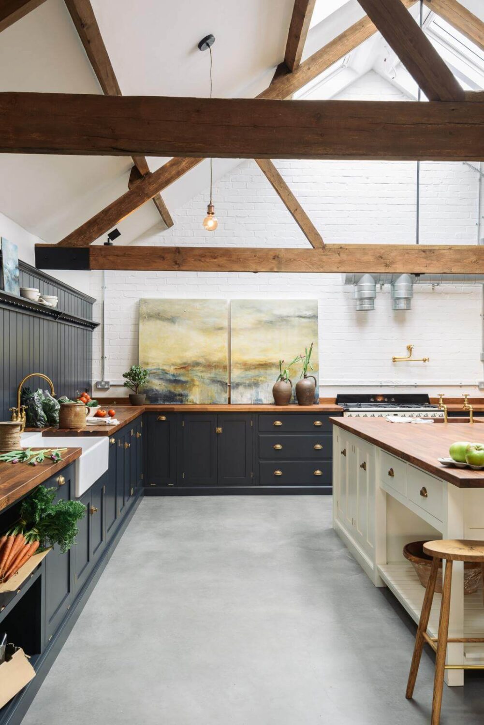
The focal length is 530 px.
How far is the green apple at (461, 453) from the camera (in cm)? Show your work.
Endpoints: (460, 441), (460, 463)
Physical size ≈ 10.3 cm
Size in pixels = 463 − 441 = 22 px
Depth = focal length × physical size / size in pixels = 530 × 10.3 / 22 = 248.1 cm
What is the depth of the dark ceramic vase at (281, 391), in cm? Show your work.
Endpoints: (282, 379), (282, 406)
Physical size ≈ 31.9 cm
Size in pixels = 406 − 379 = 27 px
Depth = focal length × physical size / size in pixels = 530 × 31.9 / 27 = 626.2 cm
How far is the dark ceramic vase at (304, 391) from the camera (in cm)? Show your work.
Endpoints: (306, 376), (305, 406)
Physical size ≈ 36.3 cm
Size in pixels = √((306 − 305)² + (406 − 376)²) = 30 px
Depth = focal length × physical size / size in pixels = 530 × 36.3 / 30 = 641.3 cm
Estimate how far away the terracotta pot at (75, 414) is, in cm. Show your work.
Endpoints: (74, 402), (74, 431)
Physical size ≈ 22.1 cm
Size in pixels = 431 − 402 = 29 px
Depth = focal length × physical size / size in pixels = 530 × 22.1 / 29 = 403.9 cm
